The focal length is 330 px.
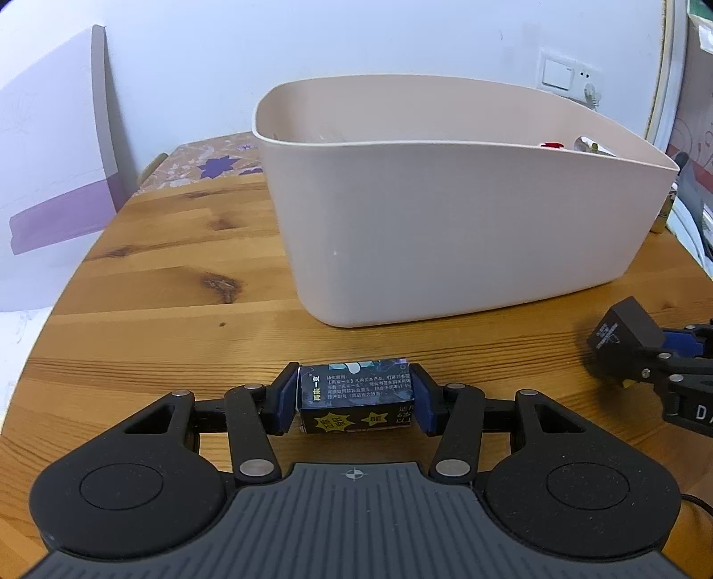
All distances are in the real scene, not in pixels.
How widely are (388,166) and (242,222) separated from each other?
218 mm

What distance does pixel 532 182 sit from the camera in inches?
4.91

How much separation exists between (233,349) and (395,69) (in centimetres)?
51.1

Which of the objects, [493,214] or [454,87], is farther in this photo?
[454,87]

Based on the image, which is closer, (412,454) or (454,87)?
(412,454)

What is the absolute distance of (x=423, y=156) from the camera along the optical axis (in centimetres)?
11.3

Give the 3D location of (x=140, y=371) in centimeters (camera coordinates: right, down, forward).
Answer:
(-13.9, 5.2, 17.9)

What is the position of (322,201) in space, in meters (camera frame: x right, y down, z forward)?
(-0.013, -0.035, 0.127)

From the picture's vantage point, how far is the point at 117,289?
236 mm

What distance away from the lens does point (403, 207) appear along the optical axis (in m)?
0.130

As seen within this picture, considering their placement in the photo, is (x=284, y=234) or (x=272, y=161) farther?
(x=284, y=234)

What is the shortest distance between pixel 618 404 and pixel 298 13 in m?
0.613

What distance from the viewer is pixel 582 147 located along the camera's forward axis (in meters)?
0.254

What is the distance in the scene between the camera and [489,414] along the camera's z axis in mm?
91

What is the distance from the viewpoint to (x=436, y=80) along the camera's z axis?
0.868 ft

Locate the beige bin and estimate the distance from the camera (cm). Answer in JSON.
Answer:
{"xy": [446, 214], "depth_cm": 13.5}

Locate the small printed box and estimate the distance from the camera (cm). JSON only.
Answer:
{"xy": [356, 400], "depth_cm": 12.8}

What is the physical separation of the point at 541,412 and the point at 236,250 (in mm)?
247

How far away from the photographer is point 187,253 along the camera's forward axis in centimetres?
26.6
